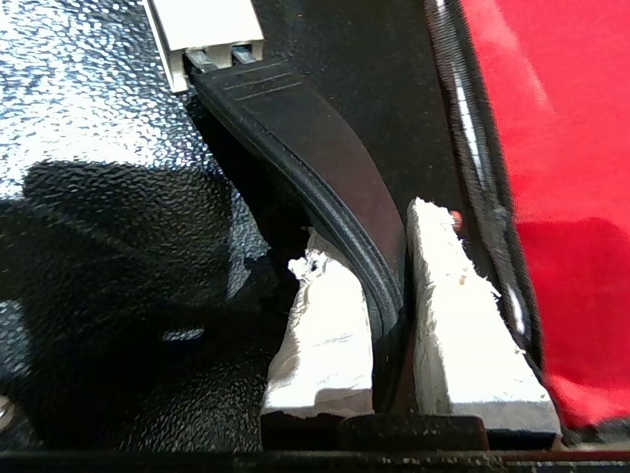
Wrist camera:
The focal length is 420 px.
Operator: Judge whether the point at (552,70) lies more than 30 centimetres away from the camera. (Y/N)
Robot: N
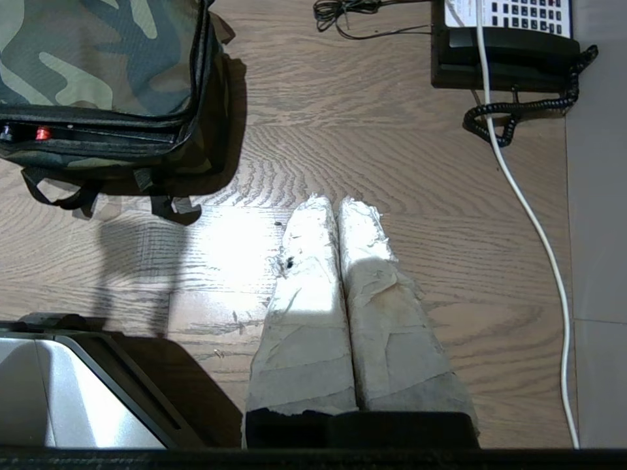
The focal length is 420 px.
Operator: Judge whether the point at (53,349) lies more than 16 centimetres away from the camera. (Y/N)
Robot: Y
